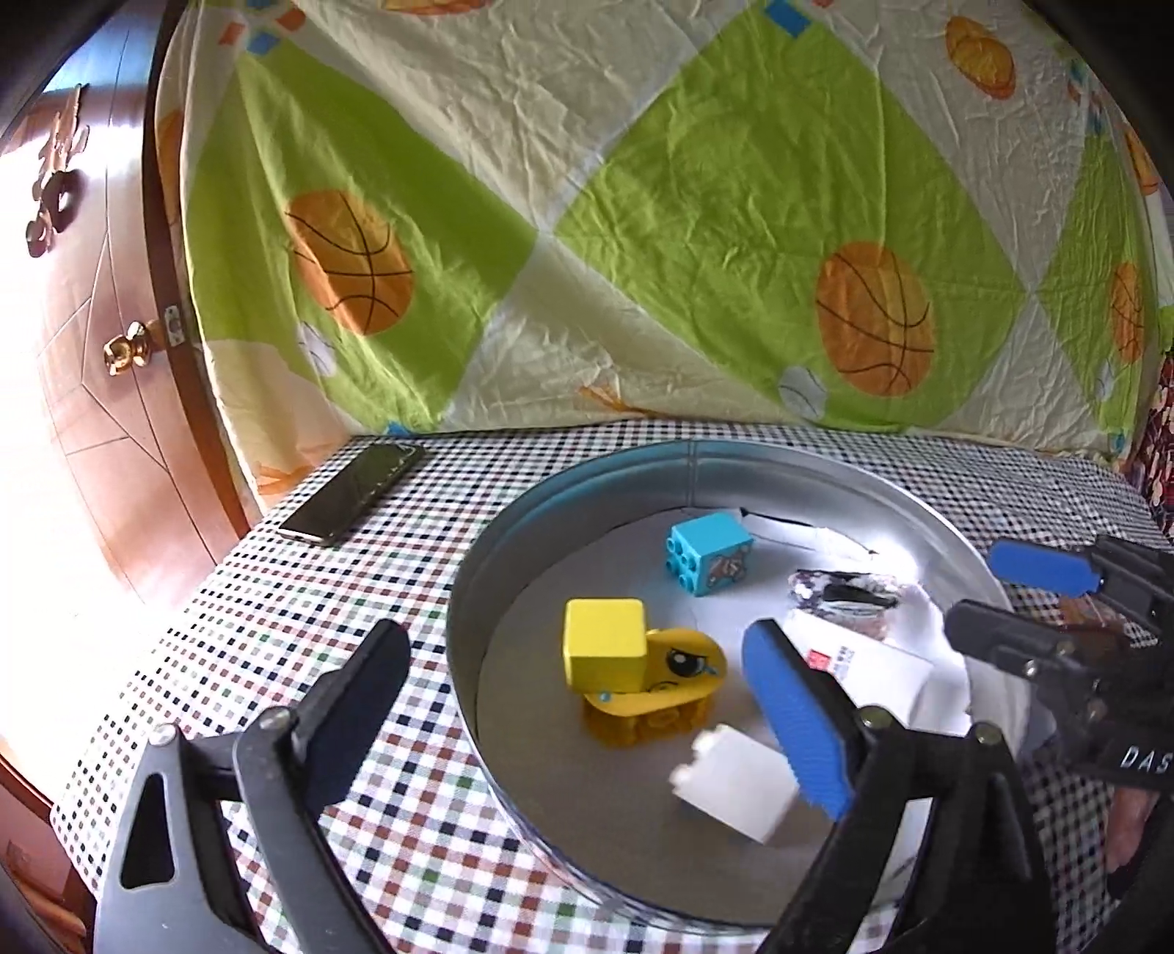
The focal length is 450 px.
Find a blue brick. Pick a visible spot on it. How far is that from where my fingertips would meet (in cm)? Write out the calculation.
Where the fingertips would meet: pixel (573, 618), depth ~ 13.1 cm
Blue brick: pixel (709, 551), depth ~ 23.4 cm
Forward = object depth - fingertip depth = 23.4 - 13.1 = 10.3 cm
Right of the fingertips ~ 7.3 cm
Down from the fingertips ~ -0.8 cm
Total distance = sqrt(forward**2 + right**2 + down**2) = sqrt(10.3**2 + 7.3**2 + (-0.8)**2) = 12.6 cm
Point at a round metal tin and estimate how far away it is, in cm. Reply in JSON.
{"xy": [485, 558], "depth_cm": 21.6}
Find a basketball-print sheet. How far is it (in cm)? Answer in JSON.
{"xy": [661, 221], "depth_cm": 31.8}
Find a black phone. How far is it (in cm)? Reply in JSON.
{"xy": [353, 492], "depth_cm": 37.2}
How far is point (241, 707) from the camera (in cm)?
18.8
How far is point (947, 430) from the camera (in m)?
0.390
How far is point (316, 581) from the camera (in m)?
0.282
